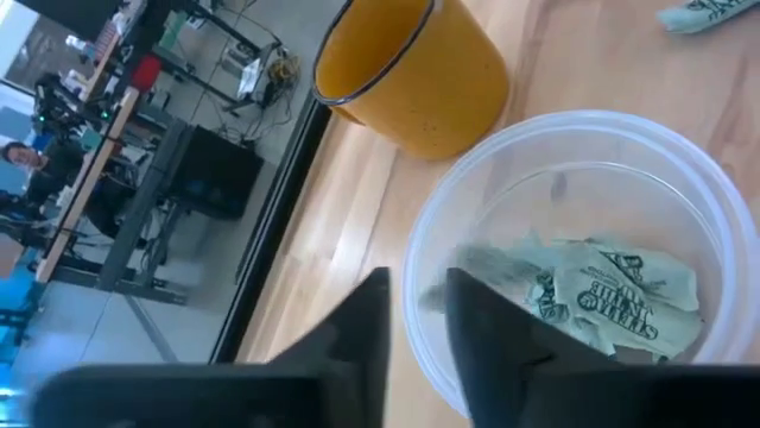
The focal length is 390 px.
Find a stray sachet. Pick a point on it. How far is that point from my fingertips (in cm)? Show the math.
Where the fingertips would meet: at (419, 284), depth ≈ 11.0 cm
Stray sachet: at (639, 322), depth ≈ 15.8 cm
Forward = object depth - fingertip depth = 15.8 - 11.0 = 4.8 cm
Right of the fingertips ≈ 9.6 cm
Down from the fingertips ≈ 2.4 cm
Distance = √(forward² + right² + down²) = √(4.8² + 9.6² + 2.4²) = 11.0 cm
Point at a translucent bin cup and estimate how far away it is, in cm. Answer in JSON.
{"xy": [582, 174], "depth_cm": 14.1}
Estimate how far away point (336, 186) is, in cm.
37.2
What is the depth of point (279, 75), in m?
2.93
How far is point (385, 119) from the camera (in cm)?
24.3
